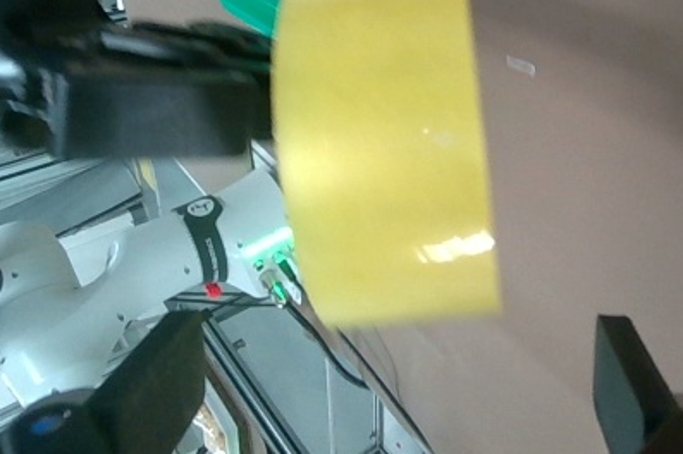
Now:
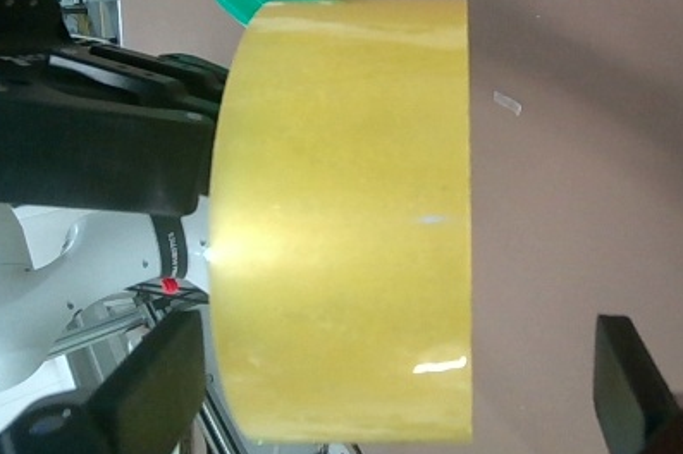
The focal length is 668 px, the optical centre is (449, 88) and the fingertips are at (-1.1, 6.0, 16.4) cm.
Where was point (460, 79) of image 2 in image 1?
[462, 23]
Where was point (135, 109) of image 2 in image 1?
[186, 74]
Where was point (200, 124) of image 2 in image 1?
[243, 82]
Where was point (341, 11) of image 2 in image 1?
out of view
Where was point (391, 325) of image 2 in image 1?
[427, 224]
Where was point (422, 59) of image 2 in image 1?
[429, 9]
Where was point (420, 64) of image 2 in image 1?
[428, 13]
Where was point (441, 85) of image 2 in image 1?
[447, 29]
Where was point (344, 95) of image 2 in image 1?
[371, 45]
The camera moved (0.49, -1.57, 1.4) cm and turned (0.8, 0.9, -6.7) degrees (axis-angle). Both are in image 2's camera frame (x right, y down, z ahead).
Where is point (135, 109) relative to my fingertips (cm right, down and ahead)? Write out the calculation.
Match in image 1: (186, 74)
Lens distortion: small
Corrected for the turn = (186, 74) rotated by (-0.8, -0.9, 6.7) degrees = (177, 52)
Shift in y = 52 − 109 = -57 px
Pixels from centre = 52 − 88 = -36 px
Depth = (focal length × move down − pixels from centre × move ahead) / shift = (668 × (-1.57) − (-36) × 1.4) / (-57) = (-1048.76 − (-50.4)) / (-57) = -998.36 / (-57) = 17.5 cm
Right of the camera = (x − centre x) × depth / focal length = (135 − 449) × 17.5 / 668 = -8.2 cm
Down from the camera = (y − centre y) × depth / focal length = (109 − 88) × 17.5 / 668 = 0.6 cm
From the fingertips = (right, down, depth) − fingertips = (-8.2, 0.6, 17.5) − (-1.1, 6.0, 16.4) = (-7.1, -5.4, 1.1) cm
Would closing now pinch that exact spot? no
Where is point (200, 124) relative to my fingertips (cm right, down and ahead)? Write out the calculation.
Match in image 1: (243, 82)
Lens distortion: small
Corrected for the turn = (243, 82) rotated by (-0.8, -0.9, 6.7) degrees = (233, 67)
Shift in y = 67 − 124 = -57 px
Pixels from centre = 67 − 88 = -21 px
Depth = (focal length × move down − pixels from centre × move ahead) / shift = (668 × (-1.57) − (-21) × 1.4) / (-57) = (-1048.76 − (-29.4)) / (-57) = -1019.36 / (-57) = 17.9 cm
Right of the camera = (x − centre x) × depth / focal length = (200 − 449) × 17.9 / 668 = -6.7 cm
Down from the camera = (y − centre y) × depth / focal length = (124 − 88) × 17.9 / 668 = 1.0 cm
From the fingertips = (right, down, depth) − fingertips = (-6.7, 1.0, 17.9) − (-1.1, 6.0, 16.4) = (-5.6, -5.0, 1.5) cm
Would closing now pinch that exact spot? no
